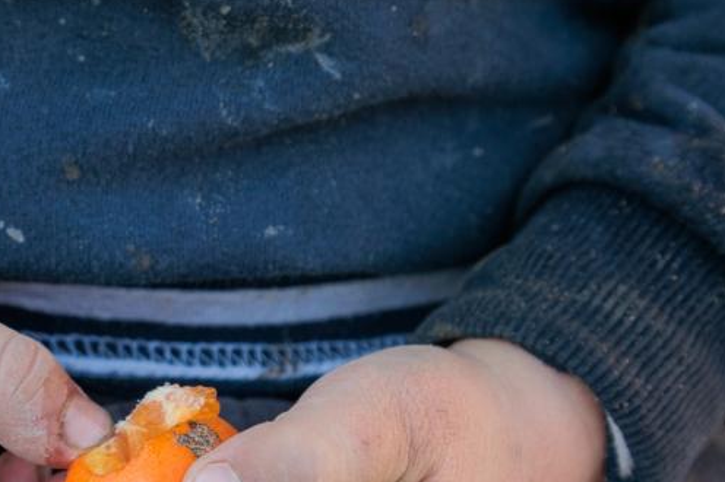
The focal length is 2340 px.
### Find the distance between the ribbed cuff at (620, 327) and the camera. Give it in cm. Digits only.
42.2

